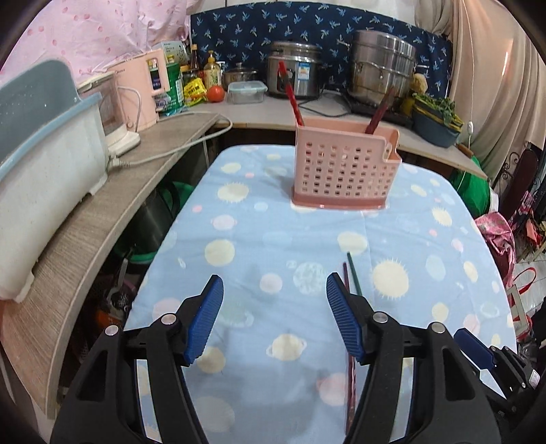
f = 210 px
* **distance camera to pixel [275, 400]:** 164 millimetres
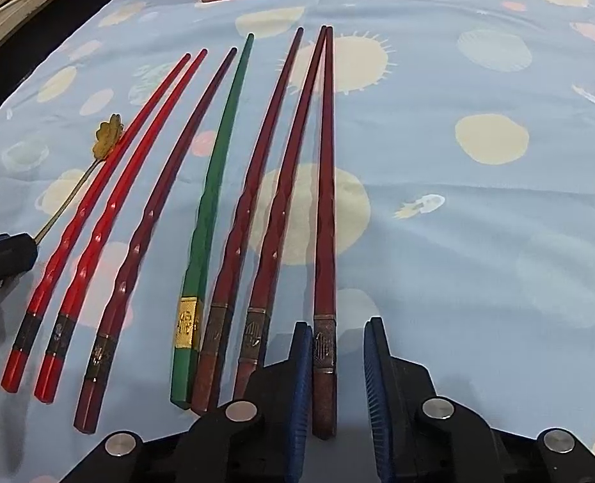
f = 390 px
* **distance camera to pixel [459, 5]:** 237 millimetres
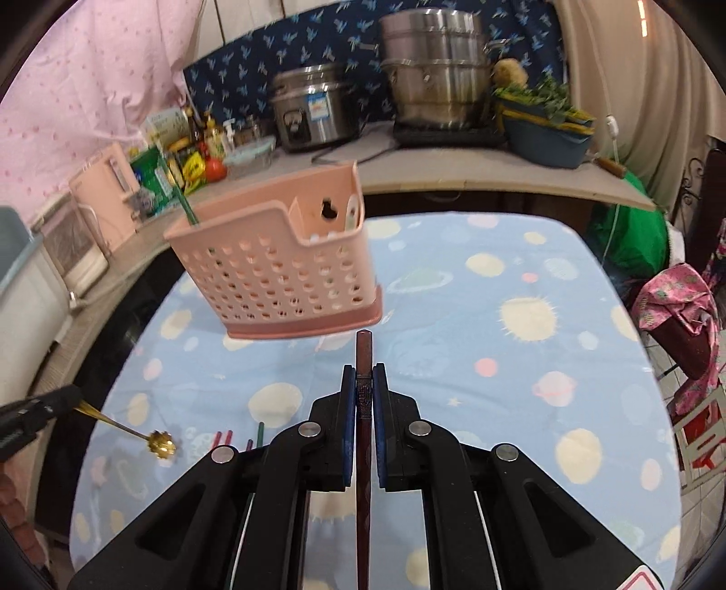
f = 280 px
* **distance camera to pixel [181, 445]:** 212 millimetres
